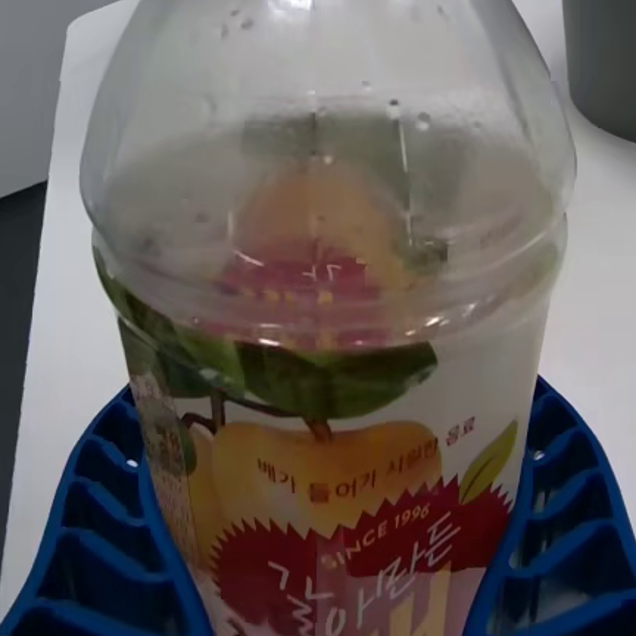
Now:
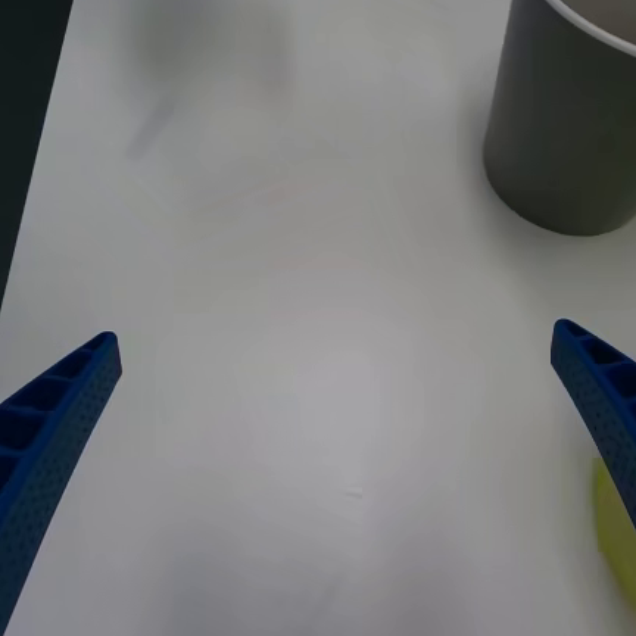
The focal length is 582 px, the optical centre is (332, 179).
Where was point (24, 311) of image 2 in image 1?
[44, 483]
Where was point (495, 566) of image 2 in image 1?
out of view
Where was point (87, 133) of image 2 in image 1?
[91, 243]
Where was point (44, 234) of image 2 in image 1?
[57, 372]
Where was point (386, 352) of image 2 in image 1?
[584, 362]
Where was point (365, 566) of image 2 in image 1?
out of view
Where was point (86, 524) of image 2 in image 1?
out of view
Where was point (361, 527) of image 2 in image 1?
out of view
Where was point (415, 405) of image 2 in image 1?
out of view
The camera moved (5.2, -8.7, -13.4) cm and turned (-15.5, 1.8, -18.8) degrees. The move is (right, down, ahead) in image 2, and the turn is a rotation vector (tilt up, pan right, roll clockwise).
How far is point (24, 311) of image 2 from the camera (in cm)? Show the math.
In image 1: (44, 483)
Lens distortion: small
With the camera's turn undone = (44, 483) rotated by (15.5, -1.8, 18.8) degrees = (-10, 208)
Disparity in y = 208 - 311 = -103 px
Pixels from centre = 208 - 179 = 29 px
Depth = (focal length × move down - pixels from centre × move ahead) / disparity = (582 × (-8.7) - 29 × (-13.4)) / (-103) = (-5063.4 - (-388.6)) / (-103) = -4674.8 / (-103) = 45.4 cm
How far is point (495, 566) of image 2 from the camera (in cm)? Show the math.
In image 1: out of view, so can't triangulate
Depth ≈ 37.0 cm
